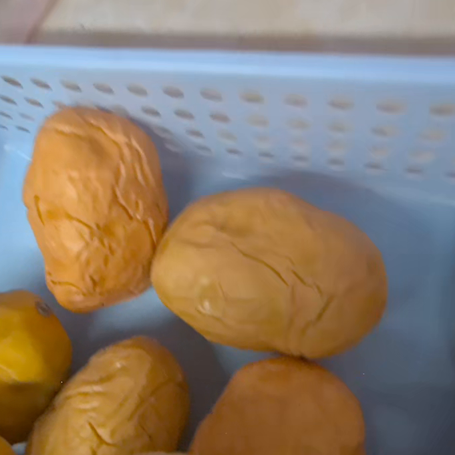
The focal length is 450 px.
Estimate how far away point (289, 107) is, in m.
0.156
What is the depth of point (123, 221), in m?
0.183
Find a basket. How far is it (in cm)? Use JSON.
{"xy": [441, 150], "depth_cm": 15.7}
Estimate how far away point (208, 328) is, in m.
0.177
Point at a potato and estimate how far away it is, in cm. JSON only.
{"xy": [268, 272], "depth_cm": 16.1}
